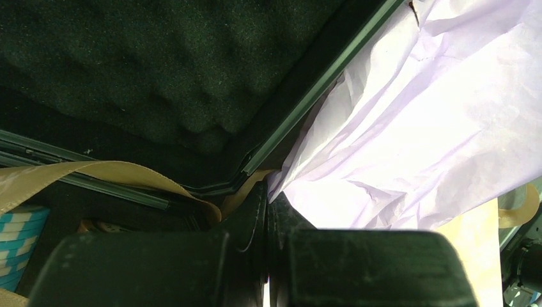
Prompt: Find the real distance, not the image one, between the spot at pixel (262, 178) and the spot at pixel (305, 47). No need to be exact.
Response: roughly 68 mm

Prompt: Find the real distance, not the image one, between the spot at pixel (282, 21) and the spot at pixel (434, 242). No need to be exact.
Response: roughly 89 mm

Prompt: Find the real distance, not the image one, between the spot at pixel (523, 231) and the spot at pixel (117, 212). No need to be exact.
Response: roughly 511 mm

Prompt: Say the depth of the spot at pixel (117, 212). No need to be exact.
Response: roughly 121 mm

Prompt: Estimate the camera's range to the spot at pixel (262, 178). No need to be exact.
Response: roughly 144 mm

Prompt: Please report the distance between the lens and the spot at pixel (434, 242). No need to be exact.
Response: roughly 34 mm

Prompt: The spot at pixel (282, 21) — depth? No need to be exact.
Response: roughly 99 mm

